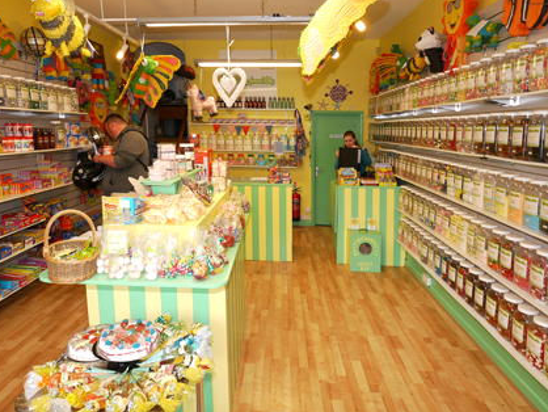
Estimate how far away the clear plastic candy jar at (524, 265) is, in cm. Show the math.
Opposite edges: (529, 241), (517, 285)
Real span ≈ 31.4 cm
Apparent span = √((529 − 517)² + (285 − 241)²) = 46 px
Focal length ≈ 400 px
Distance = focal length × real span ÷ apparent span = 400 × 31.4 ÷ 46 = 273.0 cm
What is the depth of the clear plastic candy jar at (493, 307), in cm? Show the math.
Opposite edges: (501, 283), (487, 322)
Real span ≈ 31.3 cm
Apparent span = √((501 − 487)² + (322 − 283)²) = 41 px
Distance = focal length × real span ÷ apparent span = 400 × 31.3 ÷ 41 = 305.4 cm
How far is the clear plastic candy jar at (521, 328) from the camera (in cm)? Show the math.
Opposite edges: (529, 304), (514, 348)
Real span ≈ 31.4 cm
Apparent span = √((529 − 514)² + (348 − 304)²) = 46 px
Distance = focal length × real span ÷ apparent span = 400 × 31.4 ÷ 46 = 273.0 cm
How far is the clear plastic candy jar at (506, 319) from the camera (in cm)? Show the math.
Opposite edges: (514, 293), (500, 333)
Real span ≈ 31.2 cm
Apparent span = √((514 − 500)² + (333 − 293)²) = 42 px
Distance = focal length × real span ÷ apparent span = 400 × 31.2 ÷ 42 = 297.1 cm
